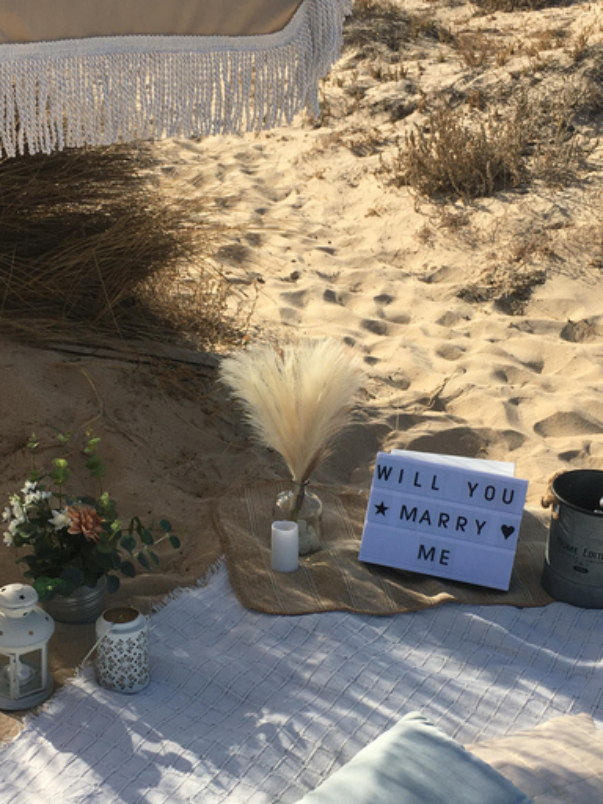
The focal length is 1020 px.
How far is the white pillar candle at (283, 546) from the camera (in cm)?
297.3
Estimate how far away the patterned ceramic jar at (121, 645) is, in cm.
243.6
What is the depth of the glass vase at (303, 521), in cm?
307.6
